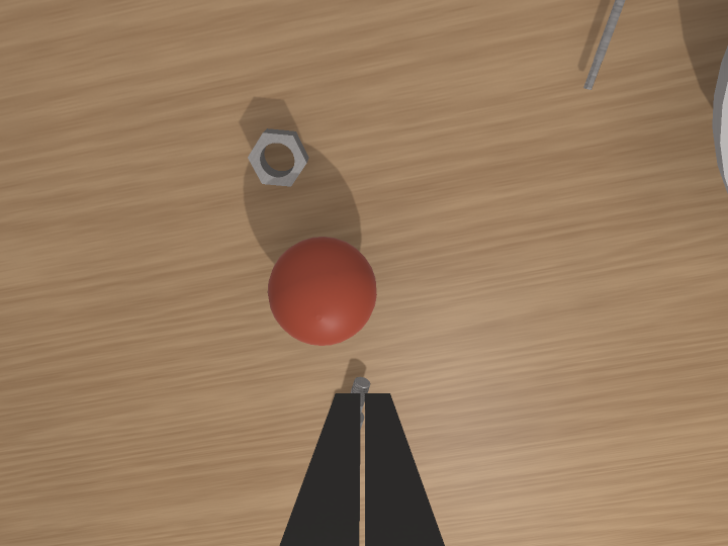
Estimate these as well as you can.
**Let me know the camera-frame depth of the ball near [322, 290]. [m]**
0.181

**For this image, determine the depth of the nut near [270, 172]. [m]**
0.198

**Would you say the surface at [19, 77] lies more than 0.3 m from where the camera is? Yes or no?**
No

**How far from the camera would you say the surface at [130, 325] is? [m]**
0.233

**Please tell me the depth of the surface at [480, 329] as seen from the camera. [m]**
0.235

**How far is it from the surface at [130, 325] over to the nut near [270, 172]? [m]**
0.100

